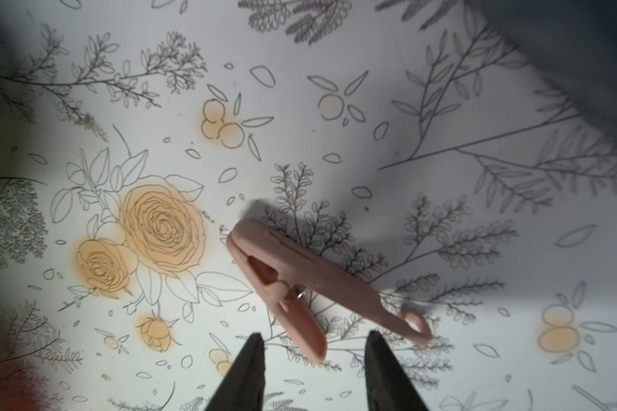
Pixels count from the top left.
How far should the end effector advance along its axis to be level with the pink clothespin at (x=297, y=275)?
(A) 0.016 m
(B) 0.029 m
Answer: (A)
